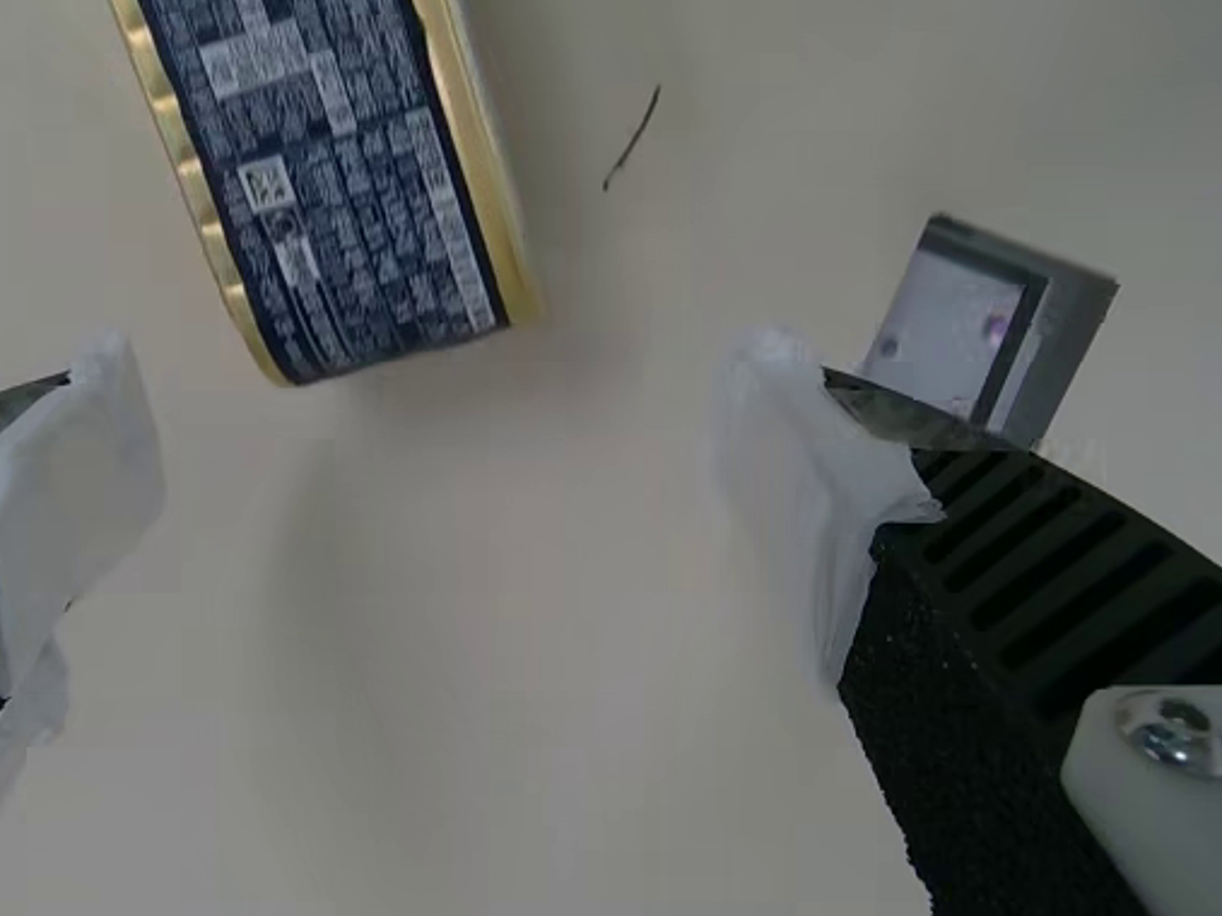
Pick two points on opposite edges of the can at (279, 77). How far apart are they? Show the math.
Actual size ~ 4.8 cm
Edge pixels: (152, 114), (460, 25)
Size in pixels = sqrt((460 - 152)**2 + (114 - 25)**2) = 321 px
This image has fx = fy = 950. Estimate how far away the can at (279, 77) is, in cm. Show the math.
Distance from the camera = focal length * actual size / size in pixels = 950 * 4.8 / 321 = 14.2 cm
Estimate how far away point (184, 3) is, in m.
0.135
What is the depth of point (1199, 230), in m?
0.208
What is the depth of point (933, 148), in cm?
19.8
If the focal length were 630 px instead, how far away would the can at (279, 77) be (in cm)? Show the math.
Distance from the camera = focal length * actual size / size in pixels = 630 * 4.8 / 321 = 9.4 cm
